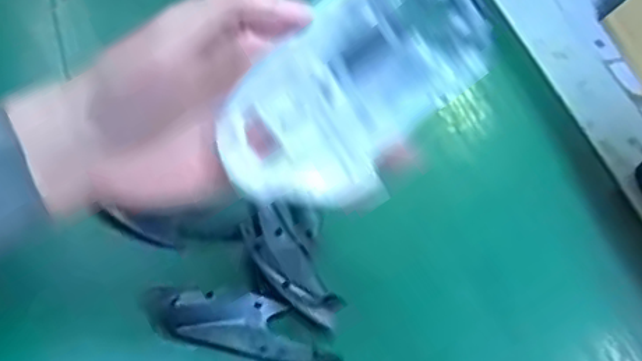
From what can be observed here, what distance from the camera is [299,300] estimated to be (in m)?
0.424

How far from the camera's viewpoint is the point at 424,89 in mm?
335

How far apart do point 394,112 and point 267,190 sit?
0.203 feet

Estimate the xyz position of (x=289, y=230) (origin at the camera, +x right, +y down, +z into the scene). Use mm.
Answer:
(-20, 29, 454)

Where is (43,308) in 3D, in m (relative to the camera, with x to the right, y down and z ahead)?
(-0.149, 0.069, 0.404)

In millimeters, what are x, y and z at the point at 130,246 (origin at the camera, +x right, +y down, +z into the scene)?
(-108, 37, 431)

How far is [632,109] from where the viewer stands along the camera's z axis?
595 millimetres

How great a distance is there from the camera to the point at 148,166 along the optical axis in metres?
0.336

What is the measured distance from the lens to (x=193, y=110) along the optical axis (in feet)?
1.066

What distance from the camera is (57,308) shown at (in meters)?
0.406

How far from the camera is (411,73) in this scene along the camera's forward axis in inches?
13.40

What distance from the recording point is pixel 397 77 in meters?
0.342

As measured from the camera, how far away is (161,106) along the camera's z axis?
319 mm
